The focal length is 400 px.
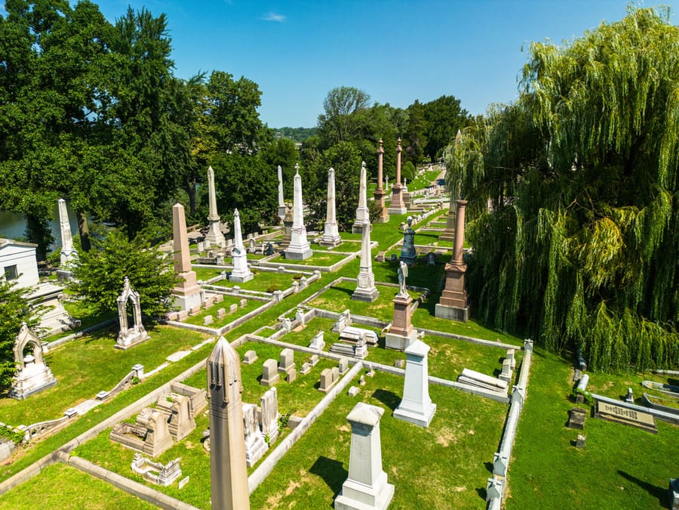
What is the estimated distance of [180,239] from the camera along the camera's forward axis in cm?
1831

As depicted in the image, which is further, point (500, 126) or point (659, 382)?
point (500, 126)

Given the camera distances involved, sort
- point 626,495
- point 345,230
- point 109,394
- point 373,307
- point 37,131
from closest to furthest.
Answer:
1. point 626,495
2. point 109,394
3. point 373,307
4. point 37,131
5. point 345,230

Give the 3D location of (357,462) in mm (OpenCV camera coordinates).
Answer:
(363, 4065, 7867)

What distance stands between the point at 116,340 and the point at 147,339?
4.10 feet

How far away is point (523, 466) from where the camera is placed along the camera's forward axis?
9227 millimetres

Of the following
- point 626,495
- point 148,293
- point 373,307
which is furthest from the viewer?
point 373,307

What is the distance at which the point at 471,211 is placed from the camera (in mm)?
18141

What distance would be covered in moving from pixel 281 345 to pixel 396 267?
471 inches

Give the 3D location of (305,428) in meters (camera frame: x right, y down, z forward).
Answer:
(-0.89, 4.47, 10.34)

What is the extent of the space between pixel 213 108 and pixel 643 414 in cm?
4446

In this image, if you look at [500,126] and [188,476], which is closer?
[188,476]

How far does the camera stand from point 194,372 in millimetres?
13312

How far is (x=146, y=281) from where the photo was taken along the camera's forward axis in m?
16.3

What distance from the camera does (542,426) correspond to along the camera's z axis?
34.7 ft

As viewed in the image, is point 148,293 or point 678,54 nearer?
point 678,54

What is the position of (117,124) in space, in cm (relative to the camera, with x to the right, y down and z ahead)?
(-1591, -935, 2866)

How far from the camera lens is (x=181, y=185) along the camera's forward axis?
126 ft

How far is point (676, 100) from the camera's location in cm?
1177

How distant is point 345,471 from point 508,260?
997 centimetres

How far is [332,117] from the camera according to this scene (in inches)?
2613

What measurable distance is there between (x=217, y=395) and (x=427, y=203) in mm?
48152

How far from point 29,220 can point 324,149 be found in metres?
41.6
